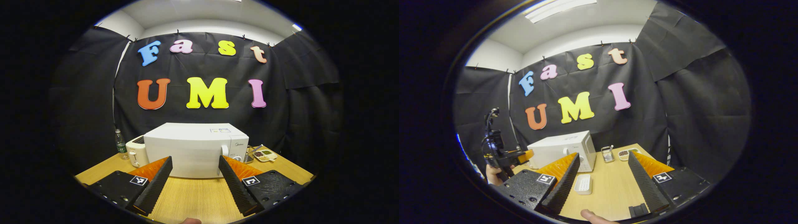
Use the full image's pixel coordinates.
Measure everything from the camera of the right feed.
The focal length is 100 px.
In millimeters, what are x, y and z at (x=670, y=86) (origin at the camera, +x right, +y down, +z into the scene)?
(627, -278, 684)

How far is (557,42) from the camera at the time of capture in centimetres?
108.0

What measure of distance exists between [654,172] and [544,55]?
5.360ft

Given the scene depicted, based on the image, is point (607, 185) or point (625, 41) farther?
point (625, 41)

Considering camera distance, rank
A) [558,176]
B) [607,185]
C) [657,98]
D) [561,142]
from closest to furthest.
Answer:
[558,176] < [607,185] < [561,142] < [657,98]

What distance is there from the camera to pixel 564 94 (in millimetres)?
1011

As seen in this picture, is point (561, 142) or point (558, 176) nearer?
point (558, 176)

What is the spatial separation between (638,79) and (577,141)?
89.0 centimetres

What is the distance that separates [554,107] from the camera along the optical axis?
993 mm

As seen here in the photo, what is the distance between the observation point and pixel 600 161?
0.657m

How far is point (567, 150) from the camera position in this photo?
50.4 centimetres

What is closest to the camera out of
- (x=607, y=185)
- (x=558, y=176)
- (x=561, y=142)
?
(x=558, y=176)

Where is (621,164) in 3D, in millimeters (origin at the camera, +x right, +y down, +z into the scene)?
(140, 366, 554)

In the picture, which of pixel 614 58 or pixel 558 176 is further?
pixel 614 58

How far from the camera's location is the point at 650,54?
0.759m

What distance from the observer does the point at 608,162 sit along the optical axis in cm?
61.5

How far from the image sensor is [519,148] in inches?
25.43

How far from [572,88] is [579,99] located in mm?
167

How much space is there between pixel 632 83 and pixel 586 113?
571mm

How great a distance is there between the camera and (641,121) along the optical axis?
93.7 cm

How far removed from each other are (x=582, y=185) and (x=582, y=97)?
89.1 centimetres

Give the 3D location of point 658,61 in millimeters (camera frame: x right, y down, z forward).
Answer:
(565, -571, 703)

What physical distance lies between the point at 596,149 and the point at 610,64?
104.1cm
